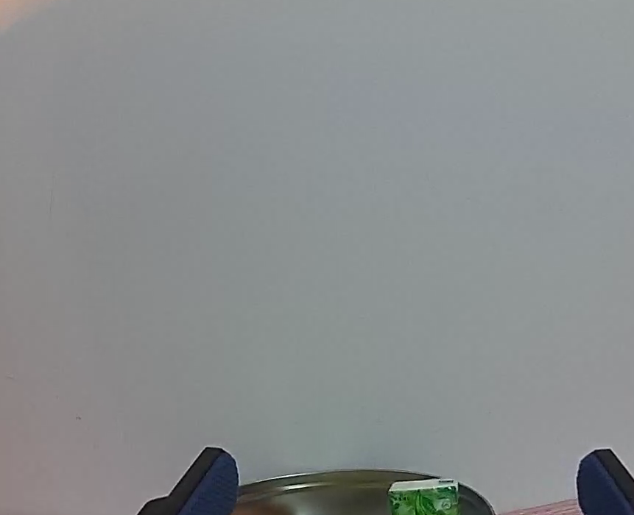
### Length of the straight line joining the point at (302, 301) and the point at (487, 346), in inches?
6.8 inches or so.

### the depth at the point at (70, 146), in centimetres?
It's about 42.8 centimetres away.

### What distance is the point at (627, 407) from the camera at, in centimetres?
Estimated at 36.0 centimetres.

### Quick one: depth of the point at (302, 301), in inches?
The point at (302, 301) sits about 15.8 inches away.

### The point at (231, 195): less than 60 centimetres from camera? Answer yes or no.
Yes.

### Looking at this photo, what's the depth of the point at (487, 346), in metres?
Looks like 0.381 metres.

